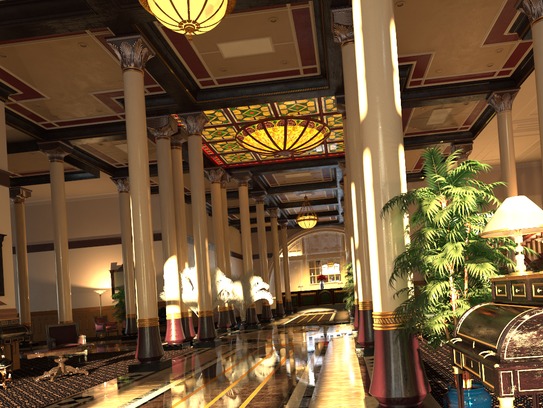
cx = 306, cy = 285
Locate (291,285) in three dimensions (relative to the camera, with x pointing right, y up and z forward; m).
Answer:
(-1.15, 0.09, 33.36)

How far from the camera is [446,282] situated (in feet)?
10.9

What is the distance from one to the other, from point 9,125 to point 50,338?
5.79 m

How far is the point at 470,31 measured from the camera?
941cm

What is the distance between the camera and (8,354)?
32.2ft

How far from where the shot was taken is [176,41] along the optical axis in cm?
894

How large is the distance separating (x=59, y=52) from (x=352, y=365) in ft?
27.1

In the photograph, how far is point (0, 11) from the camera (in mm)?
7511

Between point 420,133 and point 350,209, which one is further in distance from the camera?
point 420,133

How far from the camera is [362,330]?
25.7ft

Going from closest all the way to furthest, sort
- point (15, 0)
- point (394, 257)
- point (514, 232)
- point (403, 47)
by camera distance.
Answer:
point (514, 232) → point (394, 257) → point (15, 0) → point (403, 47)

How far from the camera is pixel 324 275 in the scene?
100 ft

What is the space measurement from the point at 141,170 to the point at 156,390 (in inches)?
162

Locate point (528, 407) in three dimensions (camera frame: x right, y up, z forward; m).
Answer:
(1.90, -1.04, 3.94)

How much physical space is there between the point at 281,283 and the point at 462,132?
19.8 metres

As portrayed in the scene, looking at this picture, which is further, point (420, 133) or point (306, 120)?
point (420, 133)

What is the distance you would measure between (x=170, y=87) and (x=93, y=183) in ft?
33.9

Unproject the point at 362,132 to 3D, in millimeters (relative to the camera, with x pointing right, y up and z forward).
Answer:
(447, 1293, 3883)

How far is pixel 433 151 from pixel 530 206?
1043 mm

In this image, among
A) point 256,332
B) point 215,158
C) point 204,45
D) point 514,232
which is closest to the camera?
point 514,232

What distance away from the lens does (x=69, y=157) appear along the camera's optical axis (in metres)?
14.8

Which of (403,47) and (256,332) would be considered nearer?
(403,47)

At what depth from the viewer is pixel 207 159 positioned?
53.3 ft
